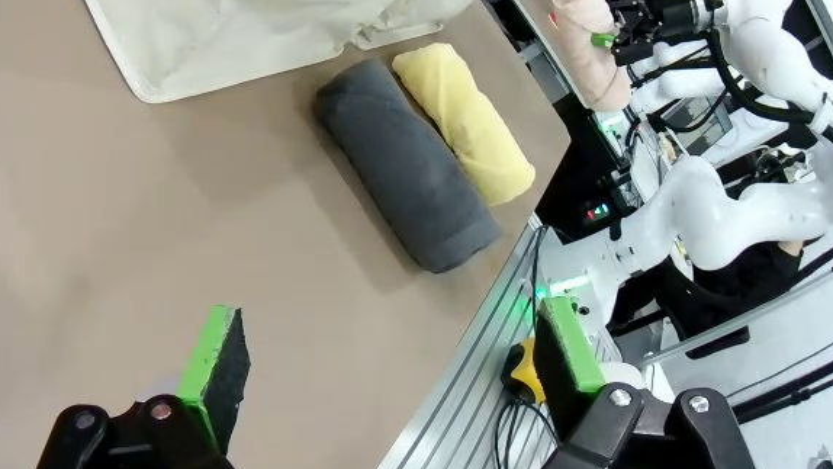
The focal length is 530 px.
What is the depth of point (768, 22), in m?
0.58
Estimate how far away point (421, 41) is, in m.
0.77
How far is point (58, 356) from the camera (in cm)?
24.3
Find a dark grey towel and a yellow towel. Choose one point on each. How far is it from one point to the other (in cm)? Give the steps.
Dark grey towel: pixel (421, 190), depth ≈ 46.7 cm
Yellow towel: pixel (434, 73), depth ≈ 62.2 cm
Gap in the image plane ≈ 13.7 cm
Depth gap = 62.2 - 46.7 = 15.5 cm
Distance = √(gap in the image plane² + depth gap²) = √(13.7² + 15.5²) = 20.7 cm
